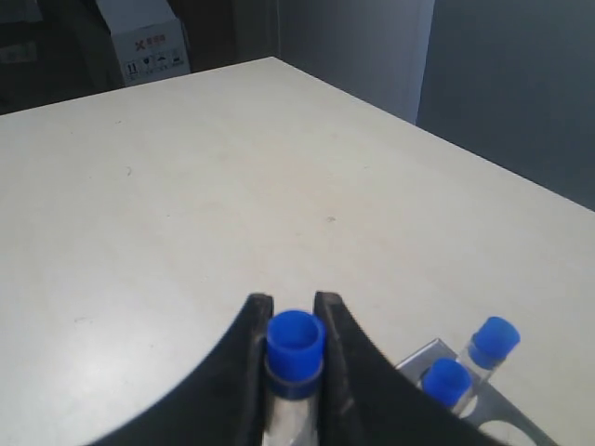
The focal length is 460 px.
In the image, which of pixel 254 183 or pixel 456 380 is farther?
pixel 254 183

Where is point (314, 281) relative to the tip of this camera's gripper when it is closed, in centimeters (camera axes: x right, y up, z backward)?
(1.4, -2.6, -21.8)

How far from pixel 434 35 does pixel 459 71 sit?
0.087 meters

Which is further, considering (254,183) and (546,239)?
(254,183)

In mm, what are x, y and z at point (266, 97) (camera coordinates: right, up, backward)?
(-41, 144, -624)

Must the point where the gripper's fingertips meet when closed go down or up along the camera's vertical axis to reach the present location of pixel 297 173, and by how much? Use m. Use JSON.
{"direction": "up", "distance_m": 0.062}

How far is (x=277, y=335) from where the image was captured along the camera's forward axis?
0.094 metres

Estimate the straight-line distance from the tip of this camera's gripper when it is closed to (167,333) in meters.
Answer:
0.207

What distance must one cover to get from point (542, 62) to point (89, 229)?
68.8 centimetres

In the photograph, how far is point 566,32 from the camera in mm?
671

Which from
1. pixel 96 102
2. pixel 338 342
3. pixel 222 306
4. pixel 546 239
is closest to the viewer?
pixel 338 342

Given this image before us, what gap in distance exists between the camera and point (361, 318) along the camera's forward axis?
310mm

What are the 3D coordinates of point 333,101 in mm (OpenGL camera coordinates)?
(49, 135, -611)

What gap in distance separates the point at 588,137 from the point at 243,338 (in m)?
0.766

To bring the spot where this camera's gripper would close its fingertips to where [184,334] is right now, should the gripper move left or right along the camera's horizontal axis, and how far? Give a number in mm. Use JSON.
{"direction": "left", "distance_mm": 72}

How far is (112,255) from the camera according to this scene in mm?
364

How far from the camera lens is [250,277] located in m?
0.342

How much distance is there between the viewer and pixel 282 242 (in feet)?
1.229

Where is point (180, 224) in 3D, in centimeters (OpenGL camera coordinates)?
(-9.9, -1.8, -39.5)

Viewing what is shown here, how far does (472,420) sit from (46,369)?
0.245 meters

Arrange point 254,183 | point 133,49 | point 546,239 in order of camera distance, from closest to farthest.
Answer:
point 546,239, point 254,183, point 133,49

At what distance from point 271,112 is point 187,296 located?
0.316 m

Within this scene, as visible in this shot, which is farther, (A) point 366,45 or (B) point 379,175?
(A) point 366,45

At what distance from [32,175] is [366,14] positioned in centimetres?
81.5

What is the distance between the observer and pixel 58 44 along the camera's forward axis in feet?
4.923

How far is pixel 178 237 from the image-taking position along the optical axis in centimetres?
38.1

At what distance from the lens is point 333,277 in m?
0.342
